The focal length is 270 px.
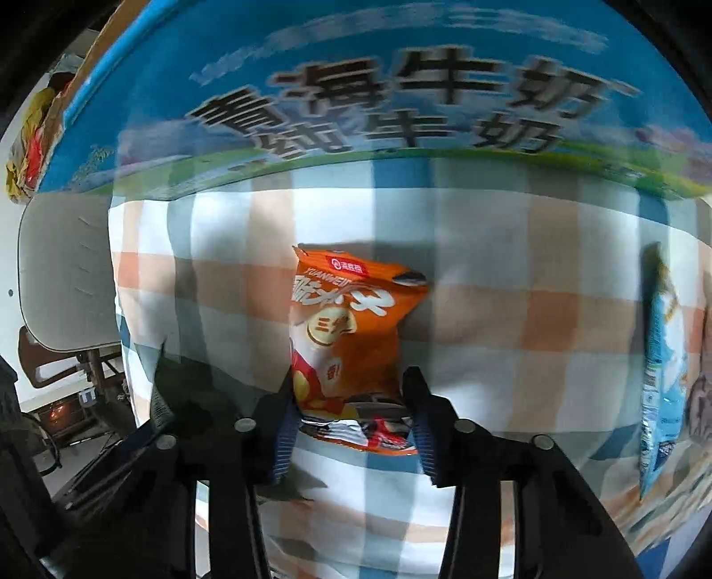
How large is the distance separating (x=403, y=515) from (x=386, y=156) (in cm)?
18.7

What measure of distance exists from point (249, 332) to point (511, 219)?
136mm

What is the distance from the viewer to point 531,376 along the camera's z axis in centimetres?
10.0

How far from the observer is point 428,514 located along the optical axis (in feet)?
0.383

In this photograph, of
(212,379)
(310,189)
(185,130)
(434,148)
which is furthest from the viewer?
(212,379)

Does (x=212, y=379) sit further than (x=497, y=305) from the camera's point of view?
Yes

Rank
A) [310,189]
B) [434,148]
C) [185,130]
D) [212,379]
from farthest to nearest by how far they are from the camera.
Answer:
1. [212,379]
2. [310,189]
3. [434,148]
4. [185,130]

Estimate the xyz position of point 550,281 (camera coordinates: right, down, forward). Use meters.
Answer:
(0.082, -0.009, 0.094)

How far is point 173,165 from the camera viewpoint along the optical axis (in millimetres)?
89

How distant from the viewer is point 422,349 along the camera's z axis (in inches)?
4.49

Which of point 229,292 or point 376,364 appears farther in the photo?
point 229,292

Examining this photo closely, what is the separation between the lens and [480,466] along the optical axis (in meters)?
0.058

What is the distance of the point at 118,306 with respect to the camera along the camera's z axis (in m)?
0.191

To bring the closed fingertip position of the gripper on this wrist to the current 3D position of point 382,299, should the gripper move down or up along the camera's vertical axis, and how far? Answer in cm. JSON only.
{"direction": "up", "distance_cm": 3.8}

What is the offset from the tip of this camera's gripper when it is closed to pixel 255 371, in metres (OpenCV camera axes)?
(-0.054, 0.001, 0.009)

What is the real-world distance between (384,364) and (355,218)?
63mm

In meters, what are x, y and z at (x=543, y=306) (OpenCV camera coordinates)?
(0.080, 0.002, 0.096)

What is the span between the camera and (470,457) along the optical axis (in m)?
0.062

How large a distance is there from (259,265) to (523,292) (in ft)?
0.406

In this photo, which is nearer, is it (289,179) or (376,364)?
(376,364)

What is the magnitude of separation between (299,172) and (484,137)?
0.281 ft

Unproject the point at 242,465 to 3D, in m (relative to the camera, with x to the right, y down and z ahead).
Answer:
(-0.029, 0.043, 0.059)

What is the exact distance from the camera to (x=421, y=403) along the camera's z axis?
0.292 ft

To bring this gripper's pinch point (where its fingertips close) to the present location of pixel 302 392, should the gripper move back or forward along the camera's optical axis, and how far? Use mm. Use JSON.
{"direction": "back", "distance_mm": 33}

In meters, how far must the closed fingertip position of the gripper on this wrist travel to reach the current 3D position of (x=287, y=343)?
0.037

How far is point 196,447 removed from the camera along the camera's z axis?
0.212 ft

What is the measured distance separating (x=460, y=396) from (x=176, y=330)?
17.3 centimetres
